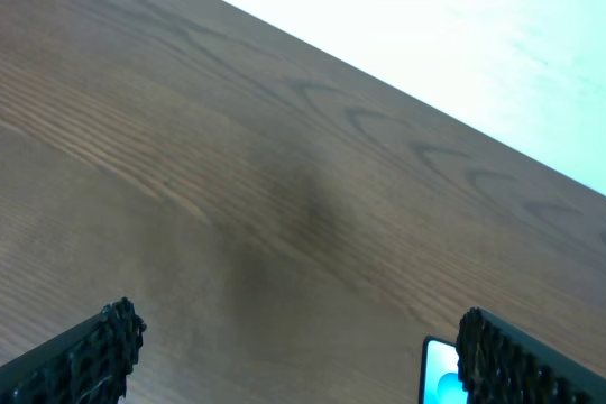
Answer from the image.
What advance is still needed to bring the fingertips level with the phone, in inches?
7.3

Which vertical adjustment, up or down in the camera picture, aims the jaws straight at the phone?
down

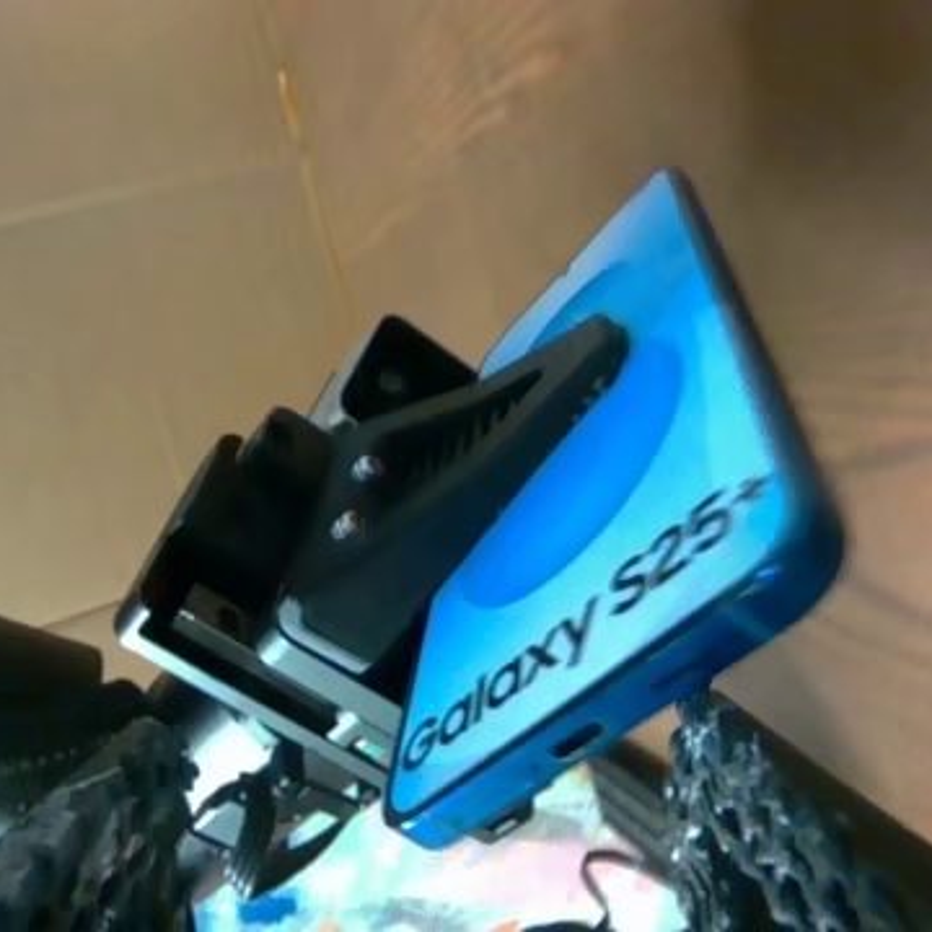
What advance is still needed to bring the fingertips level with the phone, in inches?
0.8

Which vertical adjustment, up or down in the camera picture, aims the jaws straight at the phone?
up

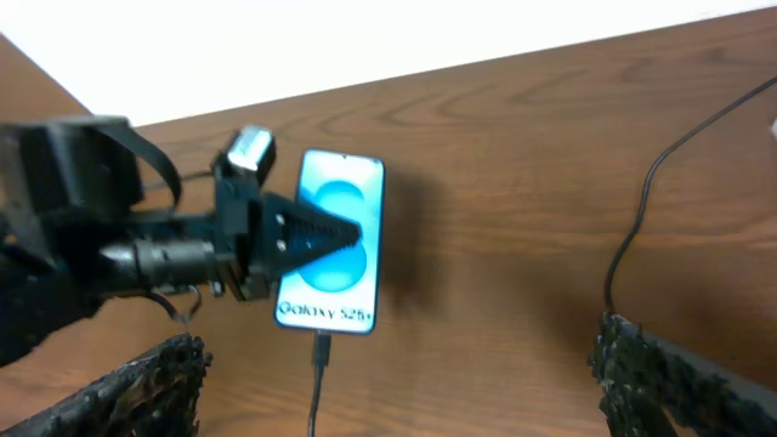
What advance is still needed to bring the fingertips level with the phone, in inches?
7.0

